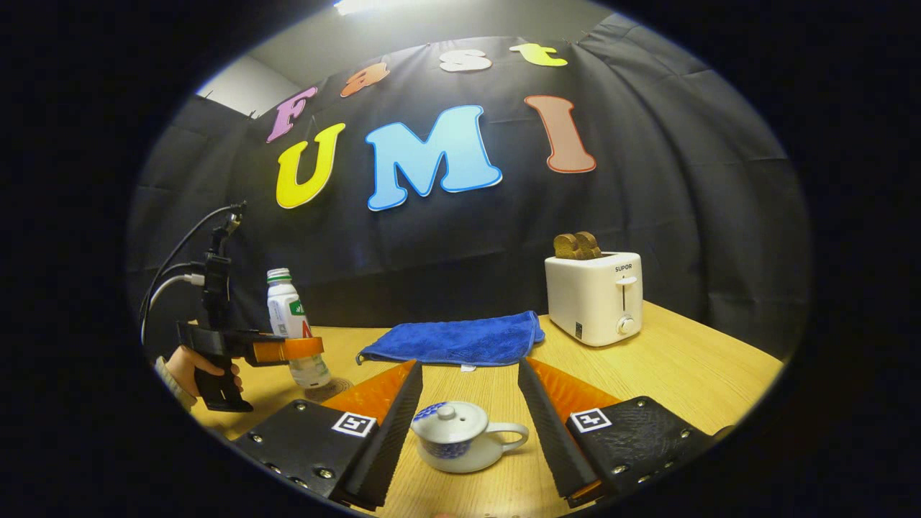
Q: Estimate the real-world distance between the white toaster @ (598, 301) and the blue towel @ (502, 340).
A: About 17.5 centimetres apart.
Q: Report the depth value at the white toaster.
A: It's 30.5 centimetres away.
